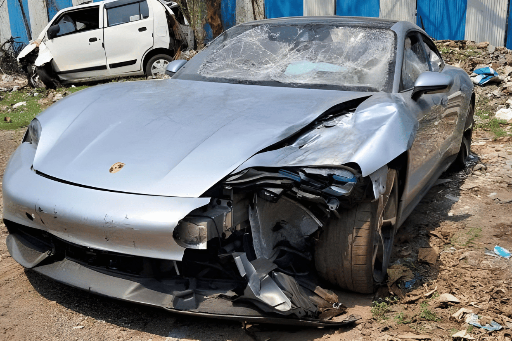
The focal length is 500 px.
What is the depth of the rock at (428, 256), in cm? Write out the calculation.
Endpoints: (417, 255), (438, 255)
Physical span: about 13.4 cm
Apparent span = 438 - 417 = 21 px
Depth = focal length * physical span / apparent span = 500 * 13.4 / 21 = 319.0 cm
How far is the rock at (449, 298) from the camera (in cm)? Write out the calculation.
Endpoints: (438, 299), (460, 300)
Physical span: about 11.9 cm
Apparent span = sqrt((460 - 438)^2 + (300 - 299)^2) = 22 px
Depth = focal length * physical span / apparent span = 500 * 11.9 / 22 = 270.5 cm
